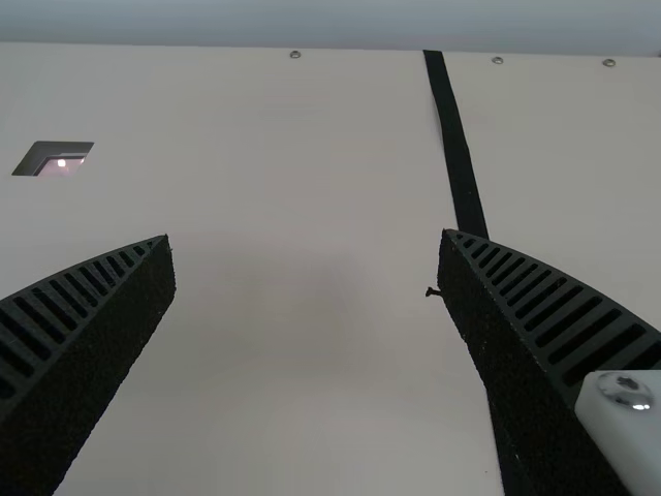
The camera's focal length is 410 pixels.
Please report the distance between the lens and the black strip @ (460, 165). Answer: about 38.4 centimetres
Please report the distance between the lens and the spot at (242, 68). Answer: about 48.0 centimetres
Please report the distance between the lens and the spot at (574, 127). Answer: about 42.3 centimetres
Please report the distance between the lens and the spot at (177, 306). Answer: about 29.1 centimetres
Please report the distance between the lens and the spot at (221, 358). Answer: about 26.9 centimetres
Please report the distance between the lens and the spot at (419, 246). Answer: about 32.7 centimetres
